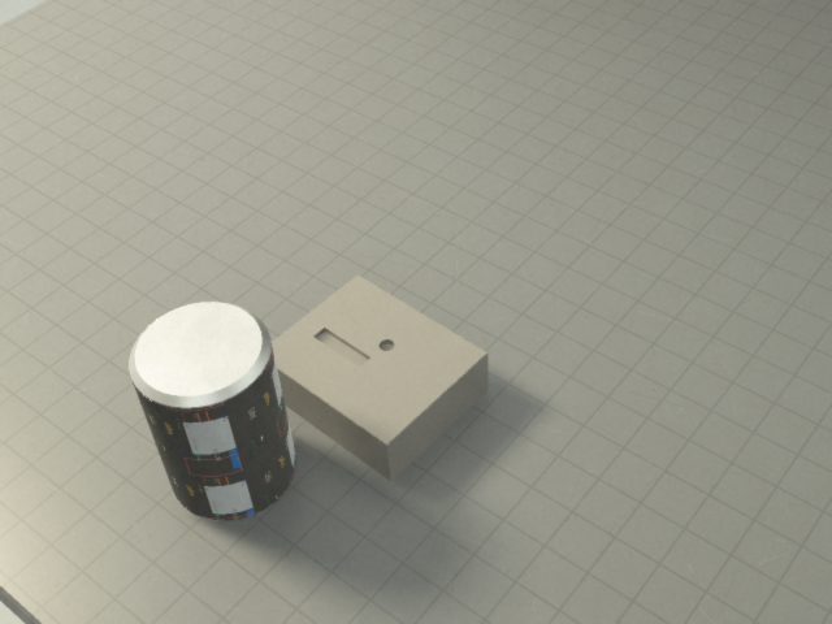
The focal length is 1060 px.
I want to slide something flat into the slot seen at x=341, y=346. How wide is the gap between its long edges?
around 0.4 inches
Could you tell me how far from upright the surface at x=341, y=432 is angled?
around 0 degrees
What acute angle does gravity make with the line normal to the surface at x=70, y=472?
around 0 degrees
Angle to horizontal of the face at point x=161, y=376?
around 0 degrees
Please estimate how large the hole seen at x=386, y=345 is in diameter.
around 0.4 inches
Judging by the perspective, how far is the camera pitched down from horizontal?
around 46 degrees
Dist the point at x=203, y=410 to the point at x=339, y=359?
around 5.0 inches
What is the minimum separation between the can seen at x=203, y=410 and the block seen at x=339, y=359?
around 0.7 inches
